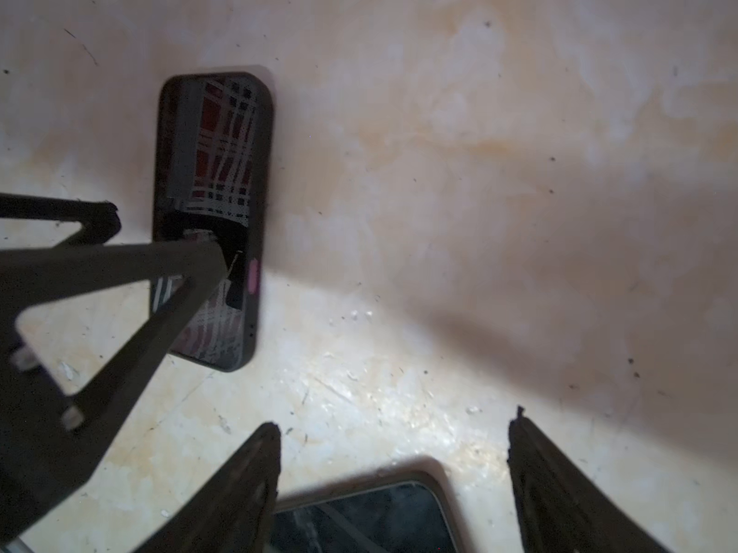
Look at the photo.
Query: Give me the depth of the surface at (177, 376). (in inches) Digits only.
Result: 8.2
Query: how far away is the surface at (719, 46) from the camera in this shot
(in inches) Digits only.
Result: 3.8
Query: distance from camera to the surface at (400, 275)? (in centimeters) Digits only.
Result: 14.7
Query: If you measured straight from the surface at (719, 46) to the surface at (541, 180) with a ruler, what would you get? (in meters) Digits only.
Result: 0.069
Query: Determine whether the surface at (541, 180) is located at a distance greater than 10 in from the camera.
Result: No
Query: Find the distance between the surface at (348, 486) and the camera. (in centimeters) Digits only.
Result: 16.4
